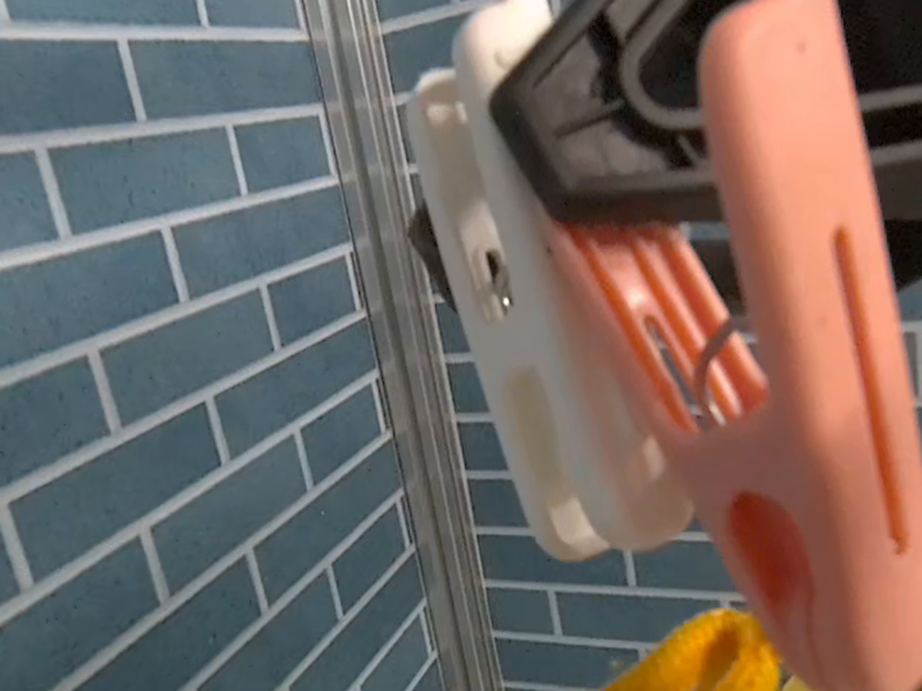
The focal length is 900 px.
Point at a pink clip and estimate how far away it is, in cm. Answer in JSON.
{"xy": [793, 453], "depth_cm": 7.8}
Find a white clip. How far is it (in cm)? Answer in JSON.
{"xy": [595, 481], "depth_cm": 10.0}
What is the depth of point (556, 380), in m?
0.101
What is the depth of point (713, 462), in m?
0.086
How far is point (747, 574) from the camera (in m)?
0.088
